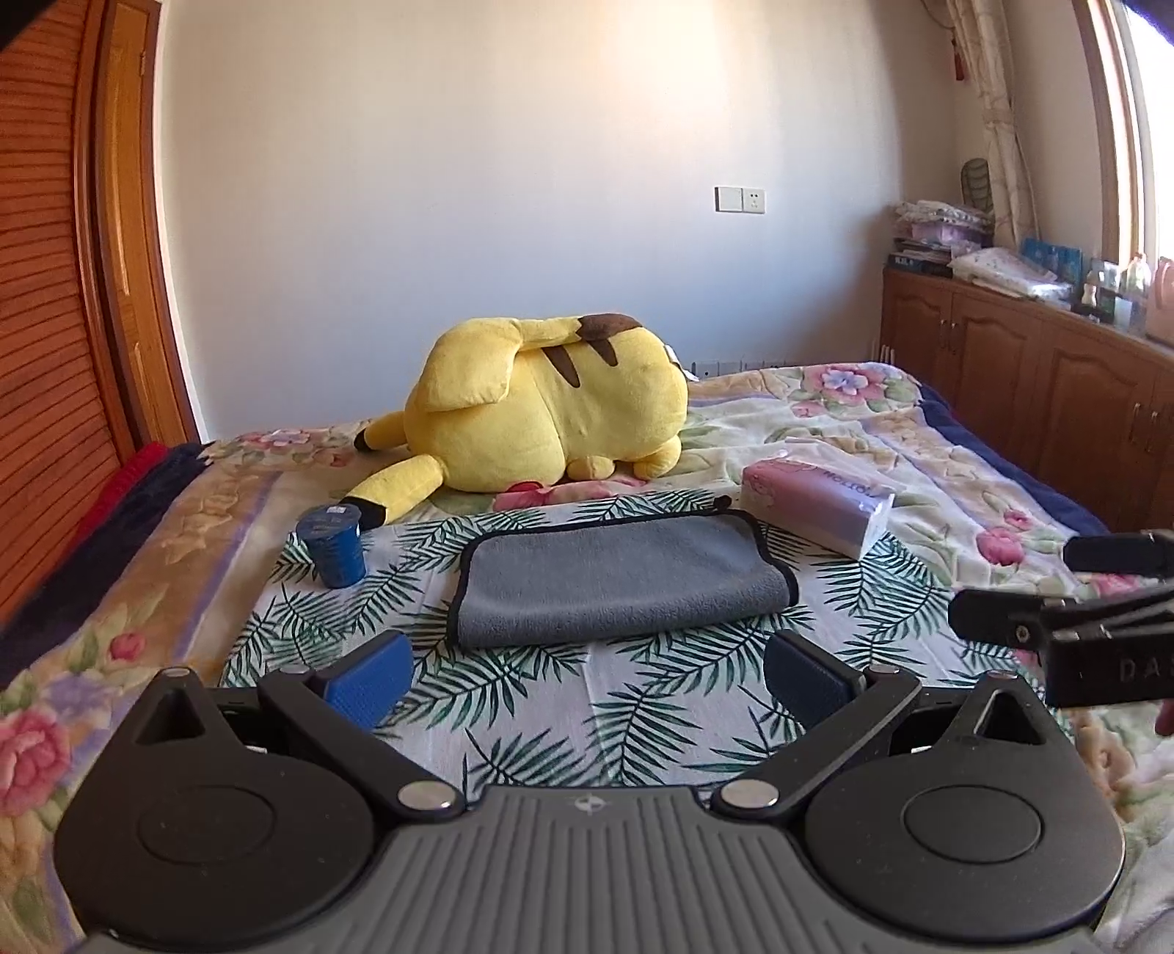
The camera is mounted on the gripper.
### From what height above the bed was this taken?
0.288 m

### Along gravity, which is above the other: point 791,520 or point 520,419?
point 520,419

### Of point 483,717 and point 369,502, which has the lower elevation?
point 483,717

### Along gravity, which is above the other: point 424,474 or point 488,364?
point 488,364

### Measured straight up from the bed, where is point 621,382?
0.109 m

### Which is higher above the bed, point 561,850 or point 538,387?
point 561,850

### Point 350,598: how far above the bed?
0.000 m

